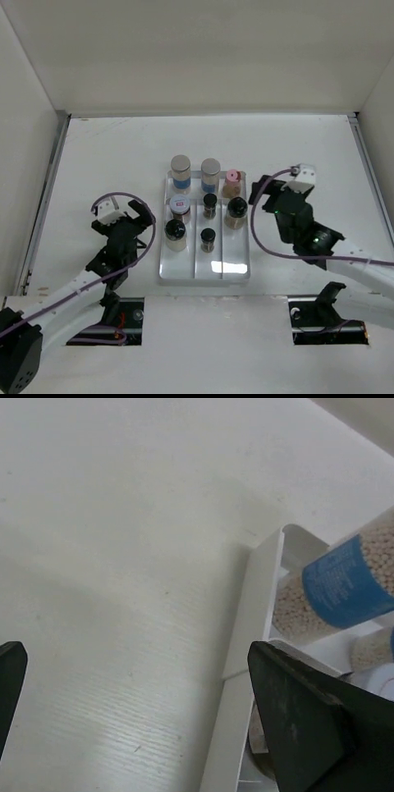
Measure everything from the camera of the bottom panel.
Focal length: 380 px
Advance the TCP 0.14 m along its approach direction: would it remain short of the blue-labelled jar at 361,568?
=> no
Q: lateral offset of the blue-labelled jar at 361,568 from the end effector's fingertips. (Unit: meters) A rough figure will do.
=> right 0.14 m
